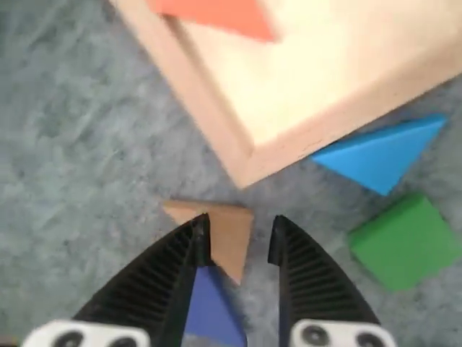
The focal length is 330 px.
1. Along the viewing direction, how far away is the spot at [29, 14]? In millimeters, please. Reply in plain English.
It's roughly 102 millimeters from the lens.
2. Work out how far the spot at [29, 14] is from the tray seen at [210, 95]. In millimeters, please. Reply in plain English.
That's roughly 61 millimeters.
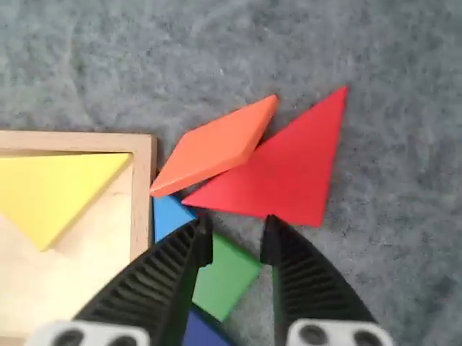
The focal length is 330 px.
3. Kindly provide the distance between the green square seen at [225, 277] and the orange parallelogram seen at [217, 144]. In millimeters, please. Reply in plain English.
Somewhere around 63 millimeters.
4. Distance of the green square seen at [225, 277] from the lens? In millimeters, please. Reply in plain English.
It's 156 millimeters away.
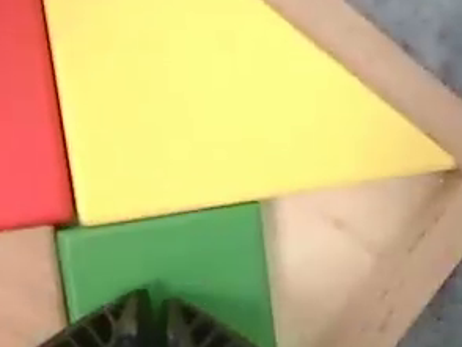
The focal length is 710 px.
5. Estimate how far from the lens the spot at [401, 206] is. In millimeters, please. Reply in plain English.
Roughly 137 millimeters.
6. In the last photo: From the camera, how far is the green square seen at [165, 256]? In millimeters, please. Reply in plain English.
I'd estimate 122 millimeters.
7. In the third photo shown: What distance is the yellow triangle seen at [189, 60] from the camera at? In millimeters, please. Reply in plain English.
Roughly 122 millimeters from the viewpoint.
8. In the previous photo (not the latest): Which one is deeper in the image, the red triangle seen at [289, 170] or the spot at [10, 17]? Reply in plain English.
I'd go with the spot at [10, 17].
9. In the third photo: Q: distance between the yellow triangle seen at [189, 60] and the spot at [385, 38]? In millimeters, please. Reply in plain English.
Roughly 35 millimeters.
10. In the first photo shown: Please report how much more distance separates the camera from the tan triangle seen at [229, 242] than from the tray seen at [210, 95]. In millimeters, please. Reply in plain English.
My estimate is 21 millimeters.
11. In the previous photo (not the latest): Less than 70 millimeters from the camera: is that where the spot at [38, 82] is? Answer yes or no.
No
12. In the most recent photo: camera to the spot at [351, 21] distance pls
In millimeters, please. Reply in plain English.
I'd say 128 millimeters.
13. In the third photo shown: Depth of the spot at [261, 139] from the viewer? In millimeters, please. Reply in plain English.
It's roughly 126 millimeters from the lens.
